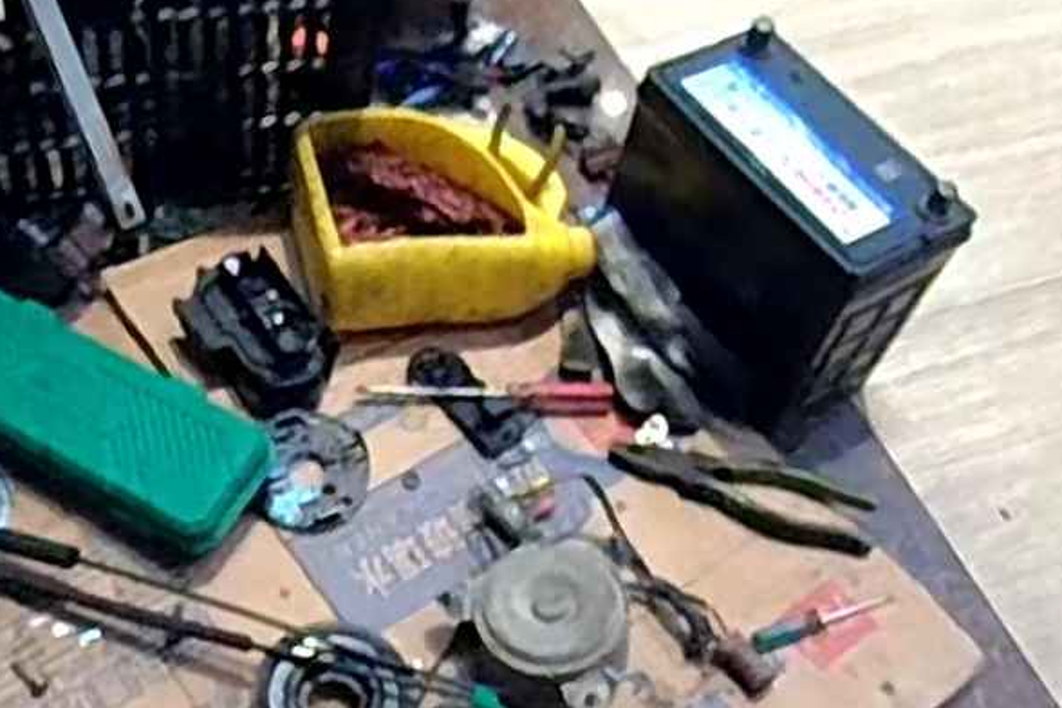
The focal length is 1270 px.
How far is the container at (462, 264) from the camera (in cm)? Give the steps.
Opposite edges: (293, 240), (594, 240)
Real span across the view ~ 24.1 cm
Apparent span = 594 - 293 = 301 px
Distance from the camera = focal length * real span / apparent span = 1270 * 24.1 / 301 = 101.7 cm
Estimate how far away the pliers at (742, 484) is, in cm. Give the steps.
Opposite edges: (608, 461), (869, 539)
Real span across the view ~ 20.4 cm
Apparent span = sqrt((869 - 608)**2 + (539 - 461)**2) = 272 px
Distance from the camera = focal length * real span / apparent span = 1270 * 20.4 / 272 = 95.2 cm
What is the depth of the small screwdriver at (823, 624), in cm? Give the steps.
Opposite edges: (753, 651), (878, 600)
Real span across the view ~ 9.7 cm
Apparent span = sqrt((878 - 753)**2 + (651 - 600)**2) = 135 px
Distance from the camera = focal length * real span / apparent span = 1270 * 9.7 / 135 = 91.3 cm
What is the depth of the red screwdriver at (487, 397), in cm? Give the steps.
Opposite edges: (357, 398), (616, 398)
Real span across the view ~ 19.9 cm
Apparent span = 616 - 357 = 259 px
Distance from the camera = focal length * real span / apparent span = 1270 * 19.9 / 259 = 97.6 cm
